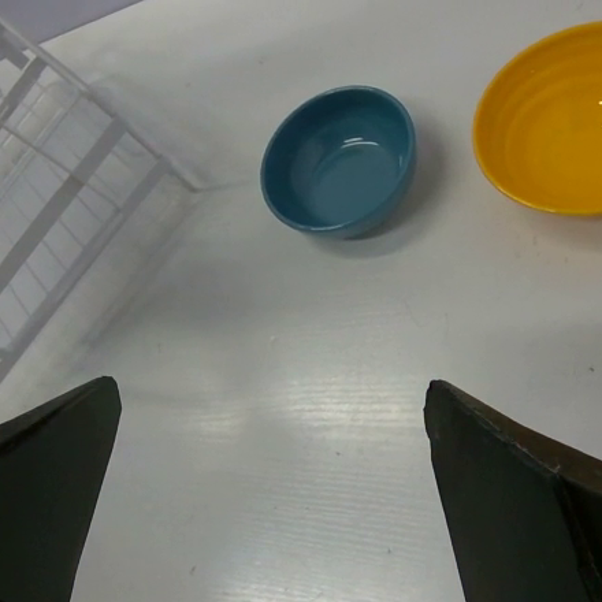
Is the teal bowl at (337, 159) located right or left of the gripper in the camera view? right
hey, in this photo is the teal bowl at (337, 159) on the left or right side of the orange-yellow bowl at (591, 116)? left
